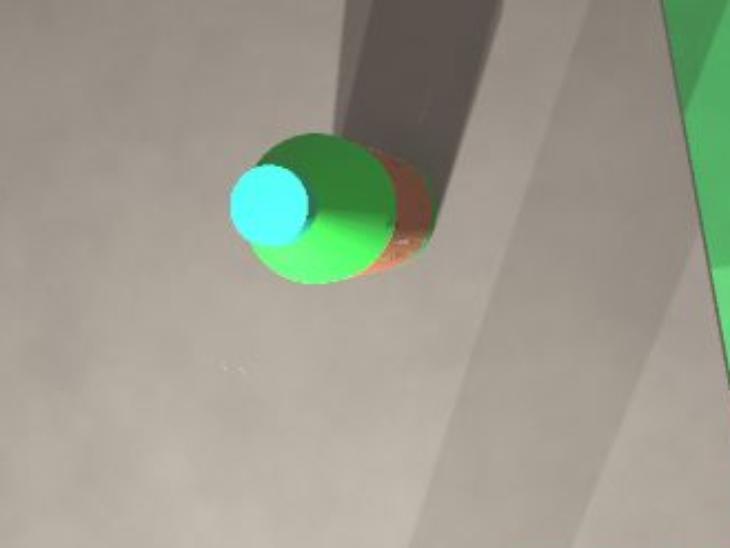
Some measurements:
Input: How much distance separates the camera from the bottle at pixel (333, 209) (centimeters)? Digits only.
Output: 39.4
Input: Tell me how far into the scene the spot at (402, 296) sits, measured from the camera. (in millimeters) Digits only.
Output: 570
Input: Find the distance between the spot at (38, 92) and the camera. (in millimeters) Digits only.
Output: 613
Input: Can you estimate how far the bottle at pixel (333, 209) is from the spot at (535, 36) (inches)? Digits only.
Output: 8.4
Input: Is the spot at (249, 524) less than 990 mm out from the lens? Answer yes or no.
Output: yes
